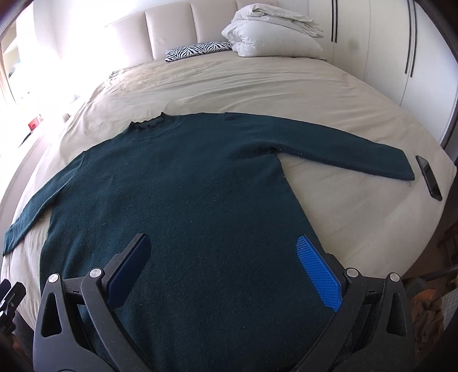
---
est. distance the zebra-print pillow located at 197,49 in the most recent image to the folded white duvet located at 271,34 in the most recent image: 28.7 inches.
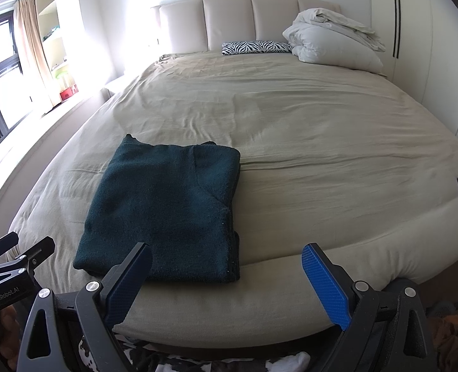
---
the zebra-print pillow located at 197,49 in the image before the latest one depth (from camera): 48.5 inches.
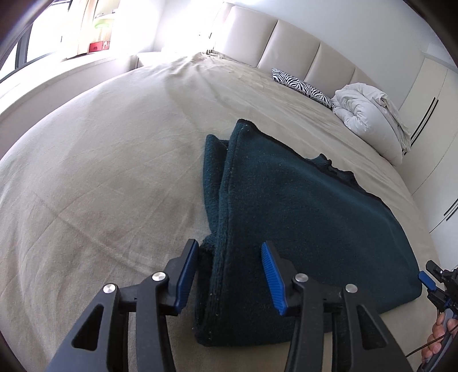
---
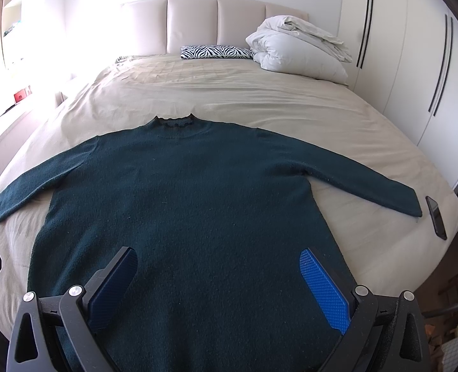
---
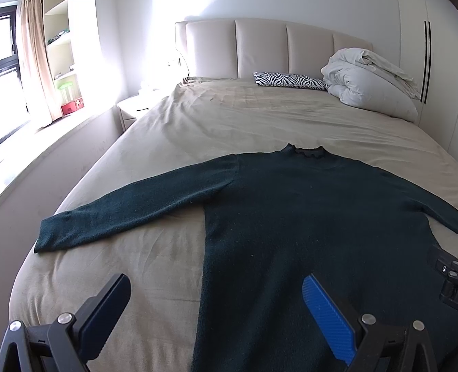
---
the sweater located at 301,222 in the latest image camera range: 13.0 inches.
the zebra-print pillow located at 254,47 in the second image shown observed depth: 54.9 inches.
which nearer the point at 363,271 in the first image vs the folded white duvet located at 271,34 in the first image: The point at 363,271 in the first image.
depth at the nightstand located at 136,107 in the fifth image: 68.5 inches.
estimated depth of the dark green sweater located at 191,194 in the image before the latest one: 12.3 inches.
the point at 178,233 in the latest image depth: 12.3 inches.
